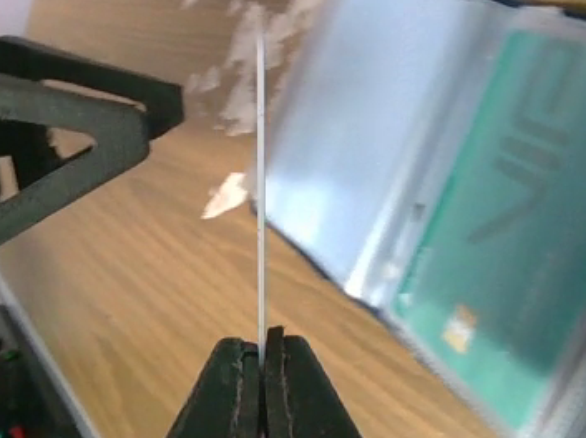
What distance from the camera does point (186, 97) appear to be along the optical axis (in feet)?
1.08

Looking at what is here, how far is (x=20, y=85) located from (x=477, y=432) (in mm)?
154

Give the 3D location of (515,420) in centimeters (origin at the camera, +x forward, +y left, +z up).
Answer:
(15.1, -4.9, -4.4)

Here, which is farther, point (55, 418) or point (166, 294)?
point (55, 418)

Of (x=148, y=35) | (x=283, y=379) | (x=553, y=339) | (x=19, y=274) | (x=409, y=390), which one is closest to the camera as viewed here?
(x=283, y=379)

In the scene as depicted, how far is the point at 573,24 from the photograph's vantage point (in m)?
0.16

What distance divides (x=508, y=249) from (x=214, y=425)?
4.27 inches

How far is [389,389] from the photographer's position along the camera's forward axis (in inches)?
8.04

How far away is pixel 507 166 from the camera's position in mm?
164

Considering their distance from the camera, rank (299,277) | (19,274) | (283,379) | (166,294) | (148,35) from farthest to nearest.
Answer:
1. (19,274)
2. (148,35)
3. (166,294)
4. (299,277)
5. (283,379)

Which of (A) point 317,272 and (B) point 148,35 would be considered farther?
(B) point 148,35

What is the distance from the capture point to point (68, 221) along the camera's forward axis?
442mm

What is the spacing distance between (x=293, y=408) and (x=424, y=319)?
4.38 inches

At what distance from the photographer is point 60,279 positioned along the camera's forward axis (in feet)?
1.44

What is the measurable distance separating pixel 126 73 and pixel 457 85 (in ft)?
0.39

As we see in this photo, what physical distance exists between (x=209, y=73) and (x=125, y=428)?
0.18 meters

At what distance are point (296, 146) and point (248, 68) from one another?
0.248 ft

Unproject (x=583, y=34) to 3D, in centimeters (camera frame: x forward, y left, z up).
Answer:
(15.1, -6.8, 4.4)

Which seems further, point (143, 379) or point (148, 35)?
point (148, 35)

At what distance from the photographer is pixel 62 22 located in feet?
1.71

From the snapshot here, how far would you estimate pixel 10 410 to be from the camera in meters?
0.43

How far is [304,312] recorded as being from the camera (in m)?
0.24

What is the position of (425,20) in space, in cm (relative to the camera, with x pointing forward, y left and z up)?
(19.0, -3.9, 5.9)
